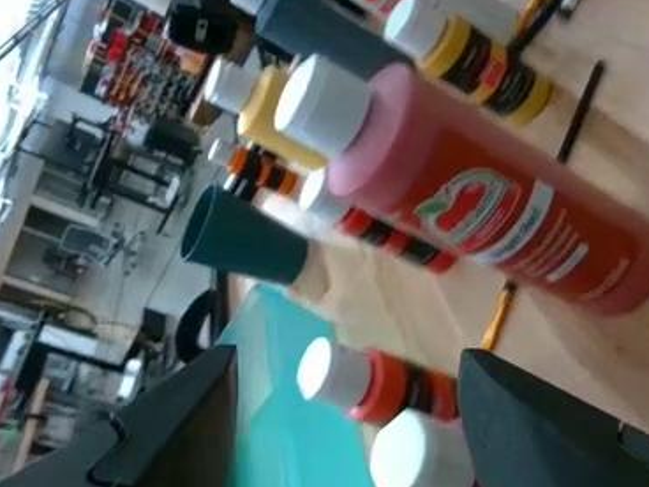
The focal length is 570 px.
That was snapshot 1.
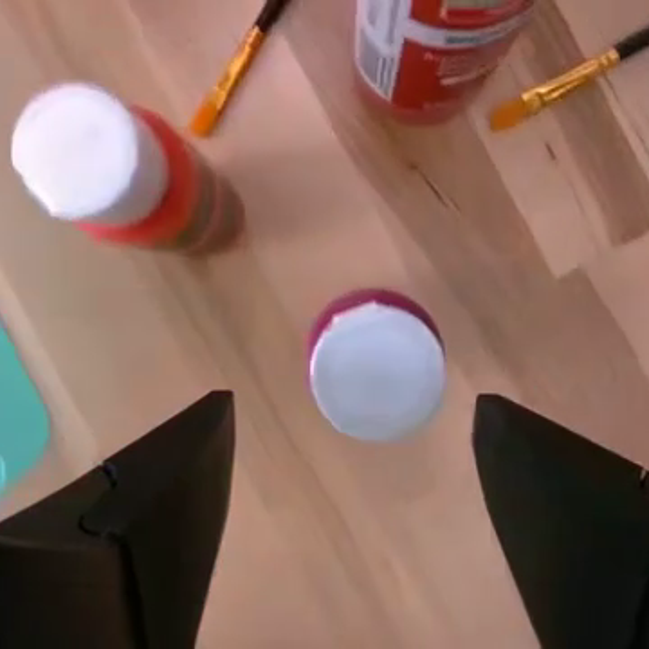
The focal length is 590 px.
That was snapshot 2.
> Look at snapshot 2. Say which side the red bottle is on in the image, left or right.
left
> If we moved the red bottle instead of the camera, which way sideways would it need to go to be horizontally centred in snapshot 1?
left
